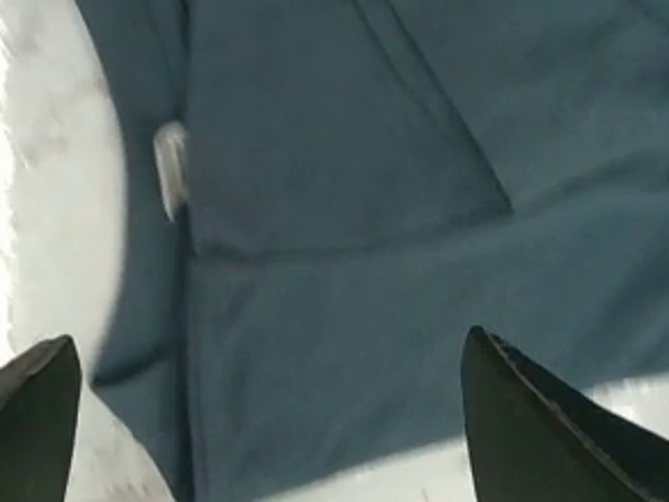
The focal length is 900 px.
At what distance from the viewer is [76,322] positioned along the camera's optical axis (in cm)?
31.0

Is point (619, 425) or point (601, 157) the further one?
point (601, 157)

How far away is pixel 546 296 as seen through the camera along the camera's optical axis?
0.345 meters

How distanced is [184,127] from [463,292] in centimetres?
12.0

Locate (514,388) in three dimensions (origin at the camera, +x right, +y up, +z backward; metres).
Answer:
(0.023, -0.018, -0.118)

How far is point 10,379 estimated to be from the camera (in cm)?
11.7

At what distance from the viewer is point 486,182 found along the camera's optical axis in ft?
1.077

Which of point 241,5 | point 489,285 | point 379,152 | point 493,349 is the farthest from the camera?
point 489,285

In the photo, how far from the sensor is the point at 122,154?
0.297m

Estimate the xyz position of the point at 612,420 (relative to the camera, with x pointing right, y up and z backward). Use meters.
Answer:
(0.032, -0.020, -0.106)

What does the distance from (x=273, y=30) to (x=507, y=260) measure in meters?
0.121

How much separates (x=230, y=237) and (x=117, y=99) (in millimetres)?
60

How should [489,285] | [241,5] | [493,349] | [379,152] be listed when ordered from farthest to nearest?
[489,285]
[379,152]
[241,5]
[493,349]

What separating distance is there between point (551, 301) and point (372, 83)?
11.0 centimetres

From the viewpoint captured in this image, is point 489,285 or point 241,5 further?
point 489,285

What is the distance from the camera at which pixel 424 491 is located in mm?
363

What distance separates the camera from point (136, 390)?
1.039 feet

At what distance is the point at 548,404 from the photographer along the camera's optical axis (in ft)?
0.362

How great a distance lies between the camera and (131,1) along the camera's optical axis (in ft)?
0.924

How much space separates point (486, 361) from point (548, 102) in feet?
0.680

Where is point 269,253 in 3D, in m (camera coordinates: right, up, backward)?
(-0.023, -0.001, -0.315)

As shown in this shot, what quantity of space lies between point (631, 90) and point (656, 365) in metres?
0.111

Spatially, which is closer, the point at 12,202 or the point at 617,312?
the point at 12,202
